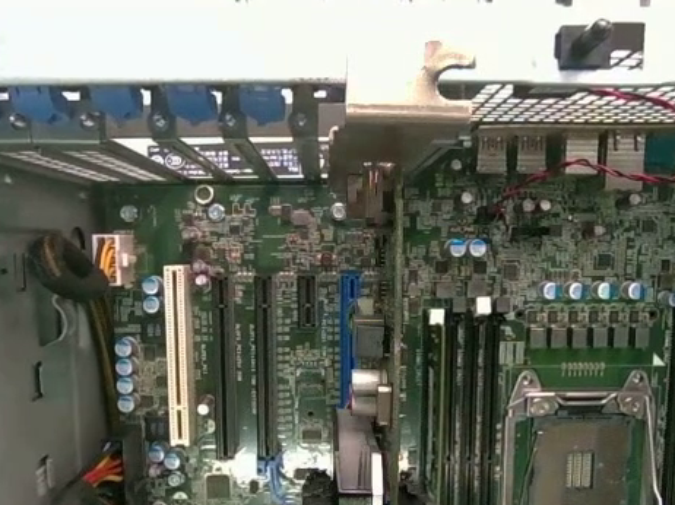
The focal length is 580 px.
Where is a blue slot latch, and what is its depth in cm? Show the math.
Pixel: (116, 102)
Opposite edges: (92, 102), (142, 102)
Size in the image = 142 - 92 = 50 px
True size ~ 1.3 cm
Distance = focal length * true size / size in the image = 580 * 1.3 / 50 = 15.1 cm
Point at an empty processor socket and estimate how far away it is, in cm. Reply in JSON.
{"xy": [577, 472], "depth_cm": 28.8}
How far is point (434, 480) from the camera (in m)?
0.283
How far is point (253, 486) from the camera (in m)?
0.286
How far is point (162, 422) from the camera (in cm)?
28.1
